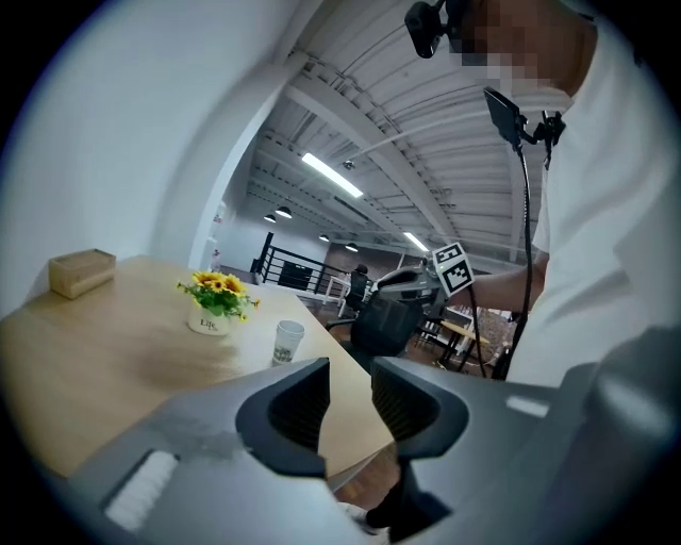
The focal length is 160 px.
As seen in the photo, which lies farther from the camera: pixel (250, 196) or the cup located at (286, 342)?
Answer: pixel (250, 196)
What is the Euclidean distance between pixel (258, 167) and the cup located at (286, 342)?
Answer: around 4.22 metres
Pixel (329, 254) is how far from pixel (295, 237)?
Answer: around 1.08 metres
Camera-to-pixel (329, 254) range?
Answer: around 4.62 metres
